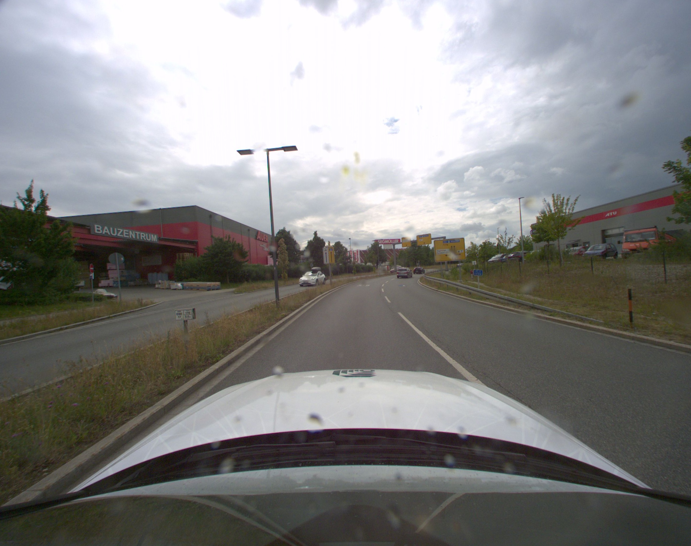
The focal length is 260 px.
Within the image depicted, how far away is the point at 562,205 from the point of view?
16.7 meters

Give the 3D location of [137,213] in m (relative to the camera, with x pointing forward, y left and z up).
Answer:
(38.30, 31.57, 8.54)

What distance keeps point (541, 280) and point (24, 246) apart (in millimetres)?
28732

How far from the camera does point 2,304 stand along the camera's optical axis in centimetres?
1378

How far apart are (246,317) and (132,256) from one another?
41872 millimetres

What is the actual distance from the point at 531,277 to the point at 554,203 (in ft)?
16.0

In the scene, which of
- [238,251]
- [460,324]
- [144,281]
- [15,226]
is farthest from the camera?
[144,281]

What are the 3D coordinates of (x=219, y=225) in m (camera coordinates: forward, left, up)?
(43.90, 22.27, 7.76)

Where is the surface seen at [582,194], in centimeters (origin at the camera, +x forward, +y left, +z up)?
(1632, -1465, 479)

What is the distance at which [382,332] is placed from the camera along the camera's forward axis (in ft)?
20.9

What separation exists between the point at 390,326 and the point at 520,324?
3.51 m

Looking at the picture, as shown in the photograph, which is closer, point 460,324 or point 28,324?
point 460,324

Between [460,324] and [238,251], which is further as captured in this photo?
[238,251]

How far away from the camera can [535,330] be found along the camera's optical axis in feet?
20.6

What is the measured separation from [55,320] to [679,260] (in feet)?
85.3

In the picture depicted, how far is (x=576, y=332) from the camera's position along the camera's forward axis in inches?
236

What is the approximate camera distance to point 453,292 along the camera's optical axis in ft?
50.2

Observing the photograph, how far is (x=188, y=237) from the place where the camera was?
37.9 meters

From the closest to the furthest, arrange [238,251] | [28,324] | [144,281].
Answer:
[28,324]
[238,251]
[144,281]

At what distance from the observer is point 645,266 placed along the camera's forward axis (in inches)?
507

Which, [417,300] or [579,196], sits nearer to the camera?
[417,300]

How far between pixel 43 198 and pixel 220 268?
16458mm

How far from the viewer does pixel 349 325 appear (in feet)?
23.8
